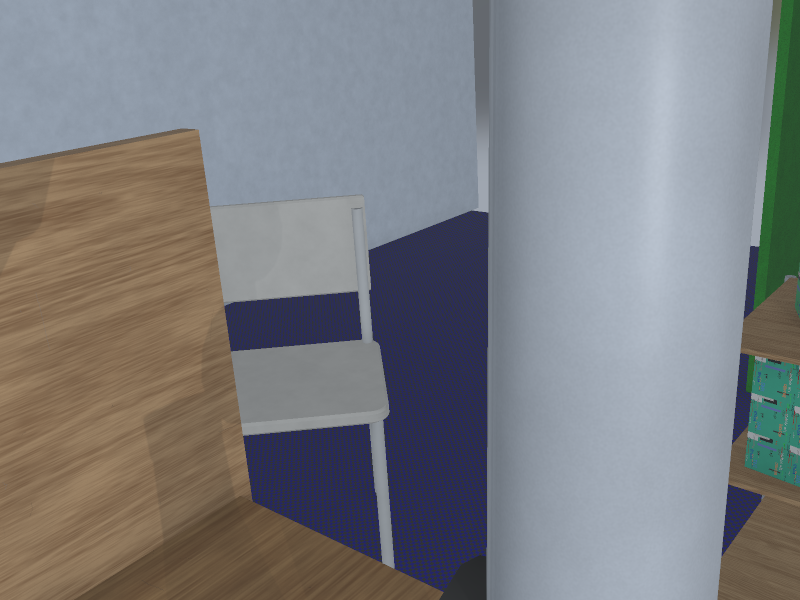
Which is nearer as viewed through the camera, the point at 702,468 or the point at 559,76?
the point at 559,76

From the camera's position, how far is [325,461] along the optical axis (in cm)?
249.7

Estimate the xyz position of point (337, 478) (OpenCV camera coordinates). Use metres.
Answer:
(-0.182, 0.521, 2.404)

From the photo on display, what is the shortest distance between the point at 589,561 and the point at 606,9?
0.394 ft

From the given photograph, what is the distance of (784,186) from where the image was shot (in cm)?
256.1

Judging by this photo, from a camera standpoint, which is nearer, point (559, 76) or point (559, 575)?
point (559, 76)

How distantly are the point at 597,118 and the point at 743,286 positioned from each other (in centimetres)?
5.3

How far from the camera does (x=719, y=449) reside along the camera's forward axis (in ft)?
0.621

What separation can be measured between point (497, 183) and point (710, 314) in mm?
54

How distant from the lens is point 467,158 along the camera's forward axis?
5.120 m

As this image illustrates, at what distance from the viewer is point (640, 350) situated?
0.571 feet

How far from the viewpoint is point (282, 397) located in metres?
1.892

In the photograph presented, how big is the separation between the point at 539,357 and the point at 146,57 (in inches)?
136.09

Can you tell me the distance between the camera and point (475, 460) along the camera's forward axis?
245.0cm

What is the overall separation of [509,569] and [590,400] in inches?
2.18

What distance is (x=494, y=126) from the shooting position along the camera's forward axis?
0.614 feet

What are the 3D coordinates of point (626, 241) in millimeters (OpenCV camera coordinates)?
(46, -12, 168)

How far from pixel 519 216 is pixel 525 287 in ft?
0.052

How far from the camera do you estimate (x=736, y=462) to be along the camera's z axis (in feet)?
3.463

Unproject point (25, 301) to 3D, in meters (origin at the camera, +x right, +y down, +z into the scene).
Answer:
(-0.243, 0.001, 0.534)
